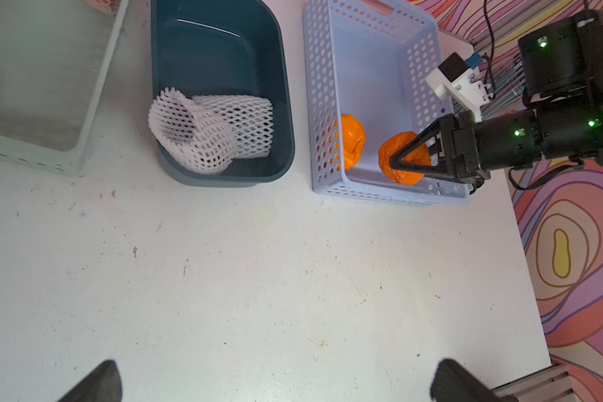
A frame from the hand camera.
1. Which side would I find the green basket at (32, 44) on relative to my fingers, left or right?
Left.
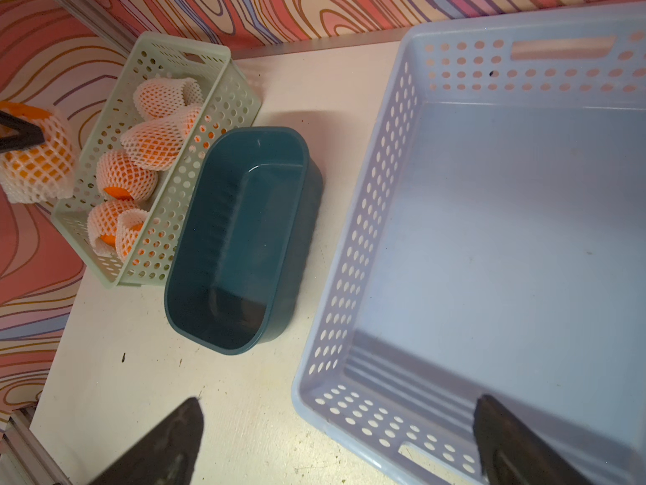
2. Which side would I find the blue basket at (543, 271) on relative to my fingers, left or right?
Right.
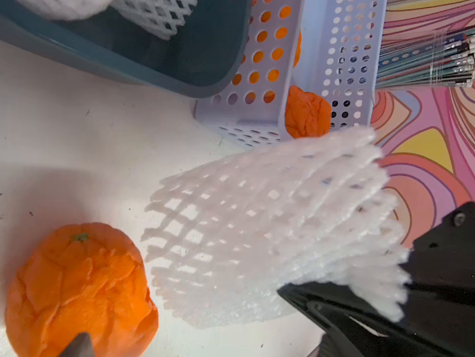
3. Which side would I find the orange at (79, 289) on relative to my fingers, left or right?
Left.
